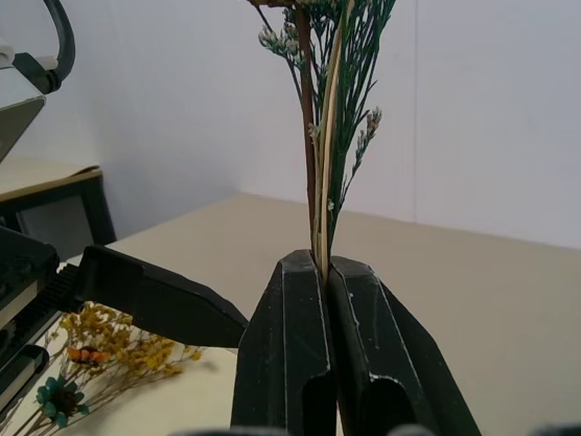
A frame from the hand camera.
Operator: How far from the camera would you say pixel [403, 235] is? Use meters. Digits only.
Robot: 0.633
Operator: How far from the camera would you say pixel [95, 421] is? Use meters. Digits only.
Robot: 0.348
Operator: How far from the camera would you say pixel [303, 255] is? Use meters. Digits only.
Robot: 0.089
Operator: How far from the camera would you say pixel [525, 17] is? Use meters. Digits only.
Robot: 0.479
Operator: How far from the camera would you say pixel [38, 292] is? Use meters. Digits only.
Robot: 0.136
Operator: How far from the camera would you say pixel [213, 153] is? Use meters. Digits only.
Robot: 0.904
